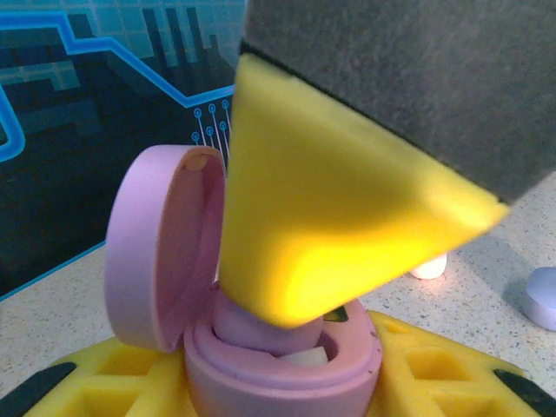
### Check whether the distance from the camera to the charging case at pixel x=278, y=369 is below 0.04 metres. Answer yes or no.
No

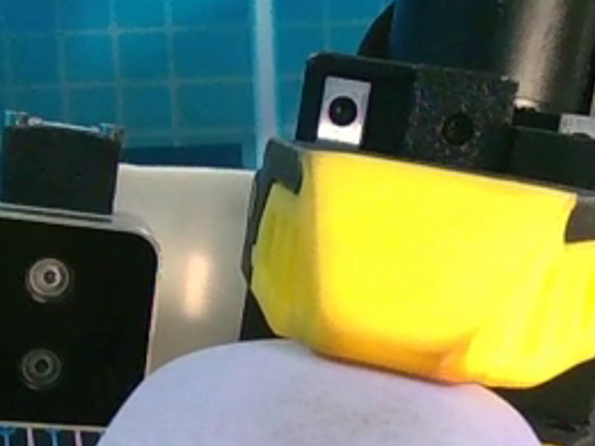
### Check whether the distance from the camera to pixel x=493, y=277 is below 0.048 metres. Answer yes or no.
No

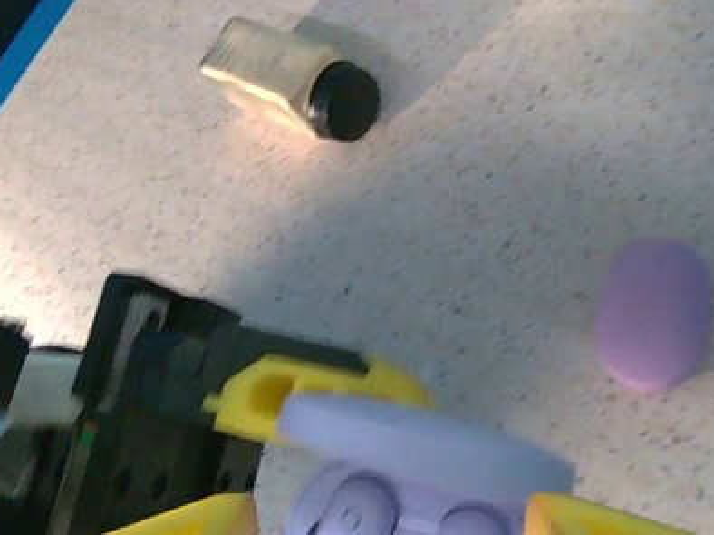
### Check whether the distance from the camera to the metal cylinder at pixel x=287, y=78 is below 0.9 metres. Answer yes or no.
Yes

